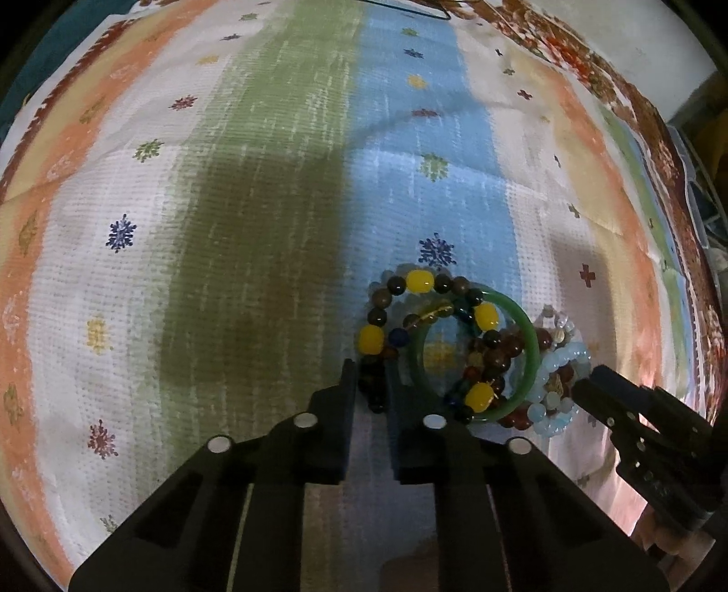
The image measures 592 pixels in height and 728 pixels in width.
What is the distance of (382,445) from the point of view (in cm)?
12.3

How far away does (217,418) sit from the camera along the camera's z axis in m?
0.11

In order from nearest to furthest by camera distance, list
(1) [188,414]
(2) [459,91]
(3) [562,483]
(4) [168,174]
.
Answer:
(3) [562,483] → (1) [188,414] → (4) [168,174] → (2) [459,91]

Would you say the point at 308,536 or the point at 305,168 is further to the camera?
the point at 305,168

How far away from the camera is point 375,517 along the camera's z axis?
112 mm

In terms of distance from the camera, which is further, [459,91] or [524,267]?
[459,91]

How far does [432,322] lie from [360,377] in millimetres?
44

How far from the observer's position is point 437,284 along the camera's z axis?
140 millimetres

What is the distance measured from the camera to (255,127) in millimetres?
144

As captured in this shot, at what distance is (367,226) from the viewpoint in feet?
0.48

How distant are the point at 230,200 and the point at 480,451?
0.16 meters

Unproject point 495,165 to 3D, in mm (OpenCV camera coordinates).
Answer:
(96, -102, 178)

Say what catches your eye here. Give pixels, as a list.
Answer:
- pale blue bead bracelet [553, 364]
- green bangle [530, 337]

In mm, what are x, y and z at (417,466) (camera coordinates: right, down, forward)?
(13, 43, 64)

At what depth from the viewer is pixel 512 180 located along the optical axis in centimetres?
17.9

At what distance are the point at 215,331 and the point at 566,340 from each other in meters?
0.21

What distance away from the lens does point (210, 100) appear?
140 millimetres

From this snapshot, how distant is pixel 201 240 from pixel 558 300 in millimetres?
227
